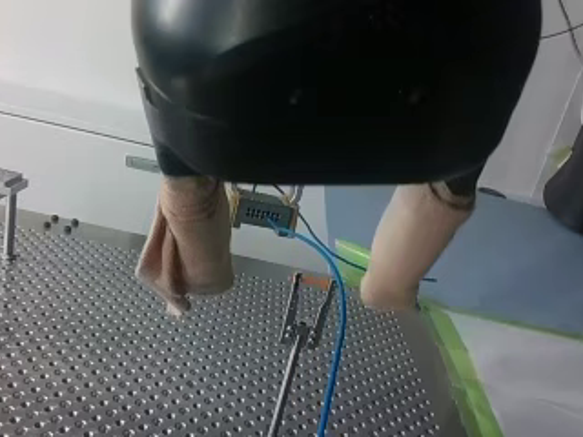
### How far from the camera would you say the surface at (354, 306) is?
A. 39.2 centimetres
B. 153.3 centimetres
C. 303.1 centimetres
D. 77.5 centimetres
D.

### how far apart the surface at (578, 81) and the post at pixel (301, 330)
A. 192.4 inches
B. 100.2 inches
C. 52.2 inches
C.

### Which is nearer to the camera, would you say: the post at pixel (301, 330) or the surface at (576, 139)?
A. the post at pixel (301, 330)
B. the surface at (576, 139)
A.

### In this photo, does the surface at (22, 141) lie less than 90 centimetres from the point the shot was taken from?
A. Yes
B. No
B.

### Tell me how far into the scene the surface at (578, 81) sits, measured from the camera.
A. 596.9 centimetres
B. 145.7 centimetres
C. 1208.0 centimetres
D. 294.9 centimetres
B.

